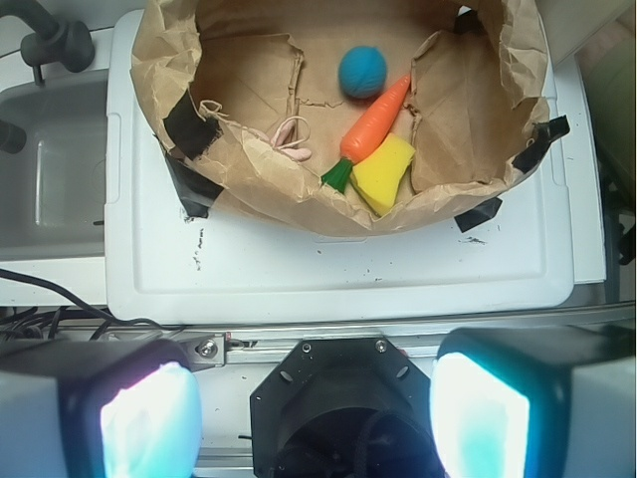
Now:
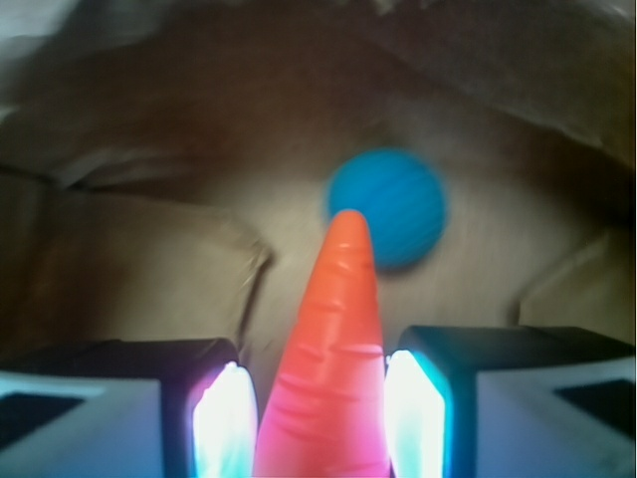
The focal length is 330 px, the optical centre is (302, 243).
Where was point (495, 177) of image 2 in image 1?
[397, 19]
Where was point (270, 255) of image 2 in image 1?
[304, 59]
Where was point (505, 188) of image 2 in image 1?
[402, 24]
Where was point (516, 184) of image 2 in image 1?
[406, 22]
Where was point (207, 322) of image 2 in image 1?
[277, 92]
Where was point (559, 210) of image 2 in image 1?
[426, 32]
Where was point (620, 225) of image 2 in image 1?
[451, 34]
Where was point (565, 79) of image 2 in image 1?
out of view
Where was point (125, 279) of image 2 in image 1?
[231, 79]
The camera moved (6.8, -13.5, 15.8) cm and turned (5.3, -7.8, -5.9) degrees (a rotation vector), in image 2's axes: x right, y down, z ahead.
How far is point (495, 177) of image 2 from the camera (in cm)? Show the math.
Same point in image 1: (397, 19)
Lens distortion: too large to triangulate
Depth ≈ 12.0 cm
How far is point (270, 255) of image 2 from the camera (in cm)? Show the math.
Same point in image 1: (304, 59)
Lens distortion: small
Without the rotation = (304, 59) rotated by (-5.3, 7.8, 5.9) degrees = (365, 98)
Parallax in y = 98 - 255 = -157 px
Pixels from centre = 98 - 243 = -145 px
Depth = (focal length × move down - pixels from centre × move ahead) / parallax = (330 × (-13.5) - (-145) × 15.8) / (-157) = (-4455 - (-2291)) / (-157) = -2164 / (-157) = 13.8 cm
